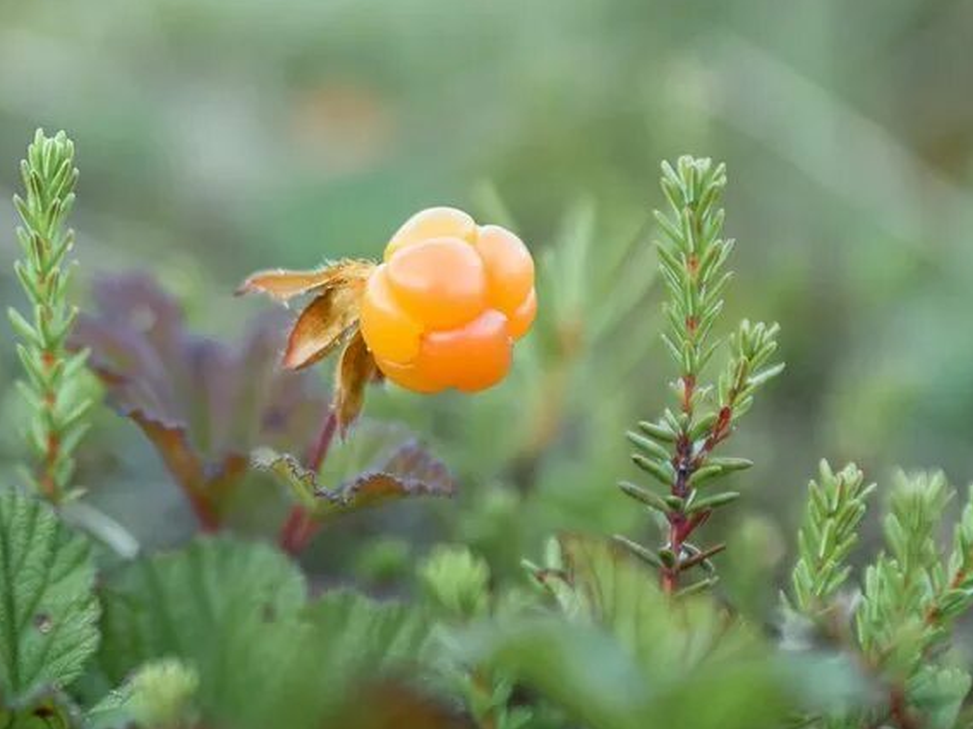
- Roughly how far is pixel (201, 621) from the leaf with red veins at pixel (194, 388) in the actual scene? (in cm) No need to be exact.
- ~4 cm.
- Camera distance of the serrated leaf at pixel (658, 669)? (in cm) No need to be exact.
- ~14 cm.
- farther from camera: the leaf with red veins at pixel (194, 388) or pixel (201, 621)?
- The leaf with red veins at pixel (194, 388).
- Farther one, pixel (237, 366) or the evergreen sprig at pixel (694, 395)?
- Pixel (237, 366).
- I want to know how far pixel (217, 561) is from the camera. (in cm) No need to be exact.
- ~19 cm.
